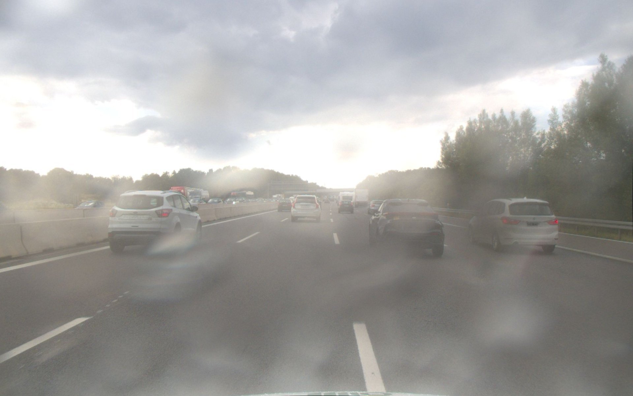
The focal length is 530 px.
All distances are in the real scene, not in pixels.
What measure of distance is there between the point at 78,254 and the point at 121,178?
3.39 metres

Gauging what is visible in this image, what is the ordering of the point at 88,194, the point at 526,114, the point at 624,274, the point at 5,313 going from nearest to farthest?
the point at 5,313, the point at 624,274, the point at 88,194, the point at 526,114

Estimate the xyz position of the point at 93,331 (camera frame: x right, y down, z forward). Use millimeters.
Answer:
(-2698, 1542, 6289)

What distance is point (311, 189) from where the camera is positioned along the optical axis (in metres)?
33.9

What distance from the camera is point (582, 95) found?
1319 inches

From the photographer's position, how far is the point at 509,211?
15246mm

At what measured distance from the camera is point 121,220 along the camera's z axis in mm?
12452

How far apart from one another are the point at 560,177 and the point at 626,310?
30.2 m

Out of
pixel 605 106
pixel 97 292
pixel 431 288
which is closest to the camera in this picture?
pixel 97 292

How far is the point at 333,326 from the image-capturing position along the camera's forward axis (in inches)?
258

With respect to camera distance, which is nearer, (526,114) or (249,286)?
(249,286)

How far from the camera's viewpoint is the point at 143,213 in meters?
12.7

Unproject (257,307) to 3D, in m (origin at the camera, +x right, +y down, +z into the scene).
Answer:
(-0.92, 1.54, 7.65)

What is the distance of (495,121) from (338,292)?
5082cm

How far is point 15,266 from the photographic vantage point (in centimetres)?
1204

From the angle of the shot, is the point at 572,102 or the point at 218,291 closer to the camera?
the point at 218,291

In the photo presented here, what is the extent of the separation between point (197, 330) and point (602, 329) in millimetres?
4933

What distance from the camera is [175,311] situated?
23.9 ft

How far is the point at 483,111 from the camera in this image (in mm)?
54996

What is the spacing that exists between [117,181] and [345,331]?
837 centimetres

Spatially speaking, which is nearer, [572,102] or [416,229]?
[416,229]

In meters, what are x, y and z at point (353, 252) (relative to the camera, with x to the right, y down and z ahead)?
(0.95, 1.65, 15.79)

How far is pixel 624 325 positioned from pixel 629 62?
27164mm
